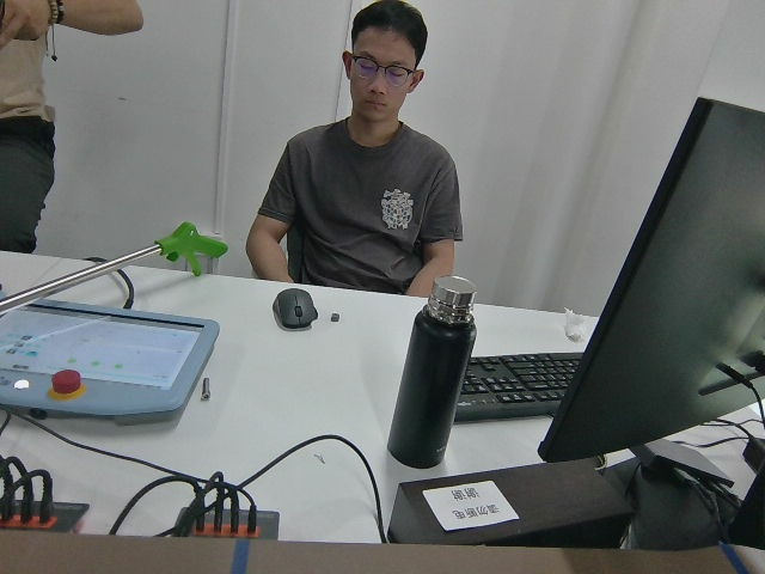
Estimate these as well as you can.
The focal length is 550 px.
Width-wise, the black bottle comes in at 3 inches.
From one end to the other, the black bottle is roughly 9 inches.
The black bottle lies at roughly 24 inches from the camera.
